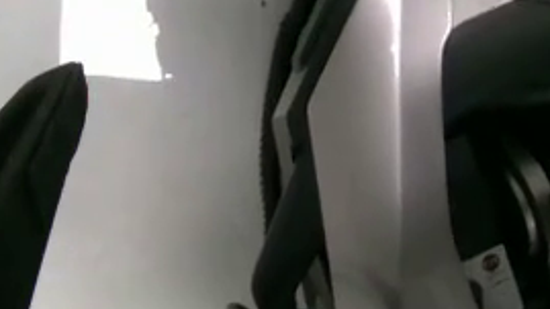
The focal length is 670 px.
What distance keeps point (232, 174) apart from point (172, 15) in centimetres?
15.0

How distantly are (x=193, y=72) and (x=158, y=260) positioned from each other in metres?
0.175

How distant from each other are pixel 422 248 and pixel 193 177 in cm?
25.6

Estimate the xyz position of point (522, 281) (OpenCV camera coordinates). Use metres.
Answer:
(0.171, 0.088, 0.460)

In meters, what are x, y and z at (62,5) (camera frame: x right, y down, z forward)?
(-0.171, -0.120, 0.538)

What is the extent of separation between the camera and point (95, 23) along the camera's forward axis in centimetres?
54.5

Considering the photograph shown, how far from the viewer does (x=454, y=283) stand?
0.409 m

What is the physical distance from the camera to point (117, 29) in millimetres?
549

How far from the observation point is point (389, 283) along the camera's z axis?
40.7cm

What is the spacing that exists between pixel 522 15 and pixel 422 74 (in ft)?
0.239

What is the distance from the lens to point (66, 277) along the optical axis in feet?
1.974

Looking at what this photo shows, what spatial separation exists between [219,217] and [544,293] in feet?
0.932

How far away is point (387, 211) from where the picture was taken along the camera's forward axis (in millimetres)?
395

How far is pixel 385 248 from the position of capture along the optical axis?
0.402m

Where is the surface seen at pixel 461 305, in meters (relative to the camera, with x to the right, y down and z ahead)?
(0.115, 0.093, 0.412)

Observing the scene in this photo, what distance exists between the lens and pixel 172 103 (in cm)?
57.4

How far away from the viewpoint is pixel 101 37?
1.800 feet
